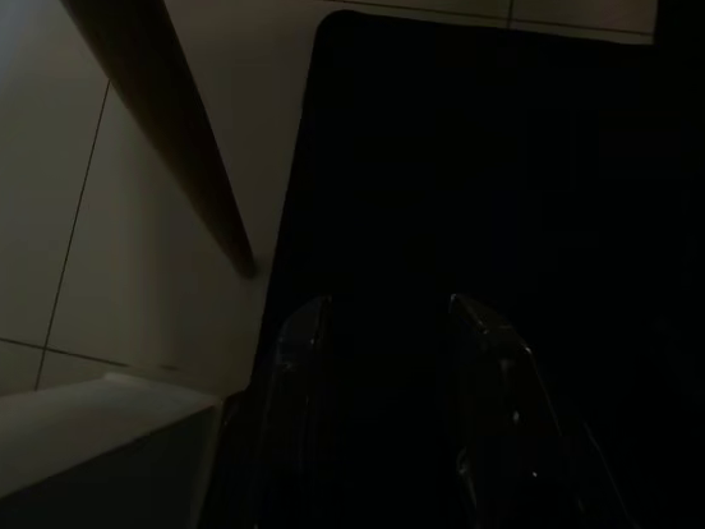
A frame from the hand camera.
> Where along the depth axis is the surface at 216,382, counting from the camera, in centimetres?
69.0 cm
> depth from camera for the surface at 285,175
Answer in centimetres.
73.6 cm
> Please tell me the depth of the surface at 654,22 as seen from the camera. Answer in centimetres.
71.9 cm
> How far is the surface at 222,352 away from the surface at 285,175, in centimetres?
26.0 cm
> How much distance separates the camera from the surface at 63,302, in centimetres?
73.3 cm
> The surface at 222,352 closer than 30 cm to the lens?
nope
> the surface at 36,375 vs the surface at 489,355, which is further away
the surface at 36,375
